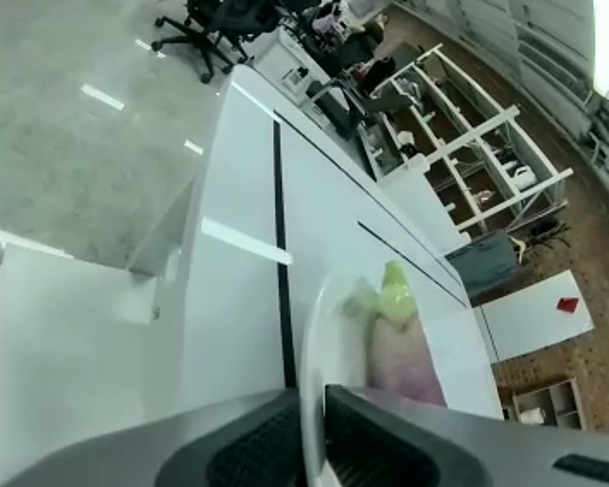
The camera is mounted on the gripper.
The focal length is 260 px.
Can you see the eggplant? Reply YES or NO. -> YES.
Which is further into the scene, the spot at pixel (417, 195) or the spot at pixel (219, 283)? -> The spot at pixel (417, 195).
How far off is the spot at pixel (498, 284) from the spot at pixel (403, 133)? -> 2.27m.
